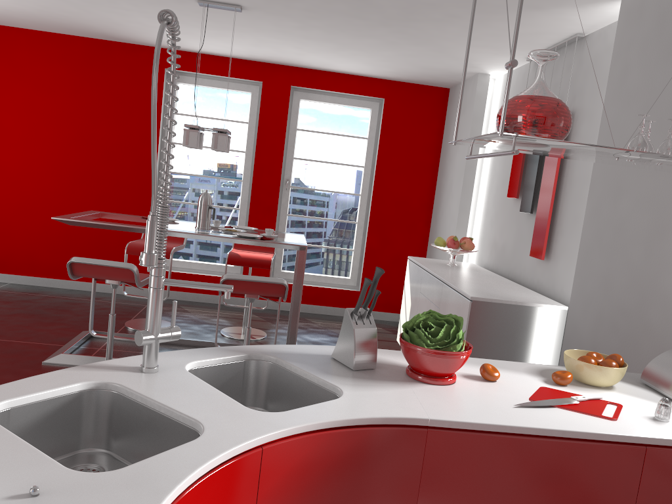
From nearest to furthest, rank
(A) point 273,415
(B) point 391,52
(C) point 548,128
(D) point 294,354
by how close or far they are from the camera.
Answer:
(A) point 273,415 < (C) point 548,128 < (D) point 294,354 < (B) point 391,52

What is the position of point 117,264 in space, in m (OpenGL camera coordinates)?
(-1.24, -0.07, -3.30)

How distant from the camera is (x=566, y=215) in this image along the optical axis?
3810 millimetres

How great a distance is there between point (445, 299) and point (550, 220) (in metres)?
0.89

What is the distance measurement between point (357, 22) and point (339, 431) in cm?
344

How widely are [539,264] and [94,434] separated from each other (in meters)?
3.38

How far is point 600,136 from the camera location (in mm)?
3106

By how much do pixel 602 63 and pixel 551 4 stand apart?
1.77 ft

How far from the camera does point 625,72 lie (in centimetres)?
293

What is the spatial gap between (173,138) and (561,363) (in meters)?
4.58

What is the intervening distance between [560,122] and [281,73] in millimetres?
4861

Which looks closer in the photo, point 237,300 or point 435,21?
point 435,21

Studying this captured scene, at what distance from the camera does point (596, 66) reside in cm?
364

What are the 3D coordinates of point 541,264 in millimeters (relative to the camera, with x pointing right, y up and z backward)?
(1446, -86, -4104)

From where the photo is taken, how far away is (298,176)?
20.9ft

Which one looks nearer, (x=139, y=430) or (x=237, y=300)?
(x=139, y=430)

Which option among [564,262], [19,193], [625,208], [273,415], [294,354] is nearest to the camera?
[273,415]

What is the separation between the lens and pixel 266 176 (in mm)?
6209

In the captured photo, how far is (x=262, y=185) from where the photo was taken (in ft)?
20.4

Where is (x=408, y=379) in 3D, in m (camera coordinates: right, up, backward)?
(0.22, -0.39, -1.79)

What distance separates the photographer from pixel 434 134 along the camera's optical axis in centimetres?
630

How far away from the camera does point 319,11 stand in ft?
13.2

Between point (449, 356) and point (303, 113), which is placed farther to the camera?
point (303, 113)
